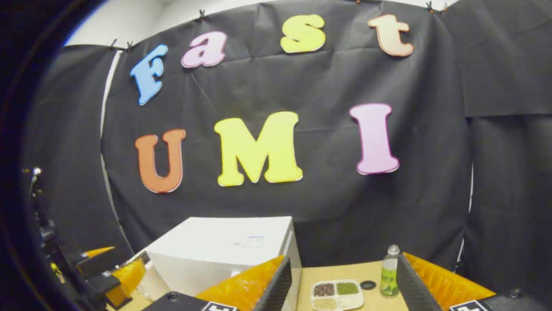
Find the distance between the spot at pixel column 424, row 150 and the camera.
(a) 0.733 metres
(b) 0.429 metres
(a) 0.733 metres

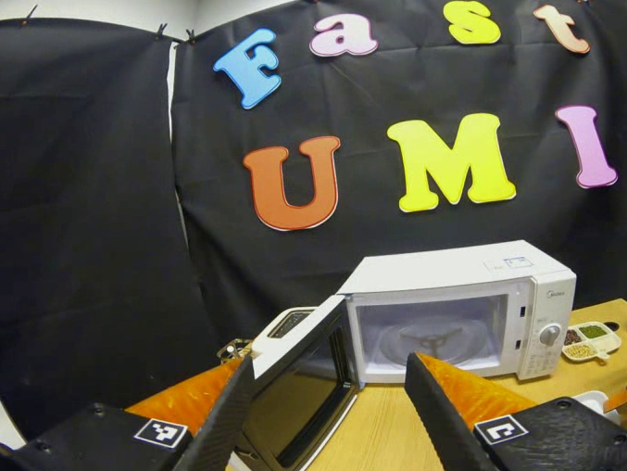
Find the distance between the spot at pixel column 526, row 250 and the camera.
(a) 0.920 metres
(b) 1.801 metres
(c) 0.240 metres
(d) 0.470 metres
(d) 0.470 metres

